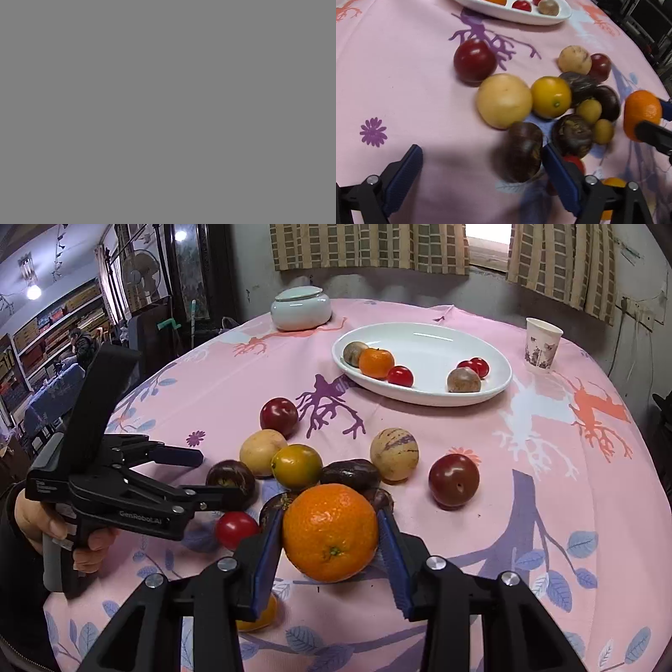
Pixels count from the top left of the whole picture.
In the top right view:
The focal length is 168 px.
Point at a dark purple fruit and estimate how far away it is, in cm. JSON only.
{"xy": [521, 153], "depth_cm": 9.7}
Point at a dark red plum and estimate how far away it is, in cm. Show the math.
Pixel: (475, 61)
Edge pixels: (456, 74), (490, 48)
Size in pixels = sqrt((490 - 456)**2 + (74 - 48)**2) = 43 px
Physical size ~ 3.8 cm
Distance from the camera = focal length * physical size / size in pixels = 168 * 3.8 / 43 = 14.8 cm
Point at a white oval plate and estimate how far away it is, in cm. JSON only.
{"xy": [536, 20], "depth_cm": 20.7}
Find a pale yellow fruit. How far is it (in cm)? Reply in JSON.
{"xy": [504, 100], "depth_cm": 12.1}
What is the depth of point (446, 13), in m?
0.203
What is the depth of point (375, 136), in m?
0.114
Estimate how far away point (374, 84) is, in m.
0.139
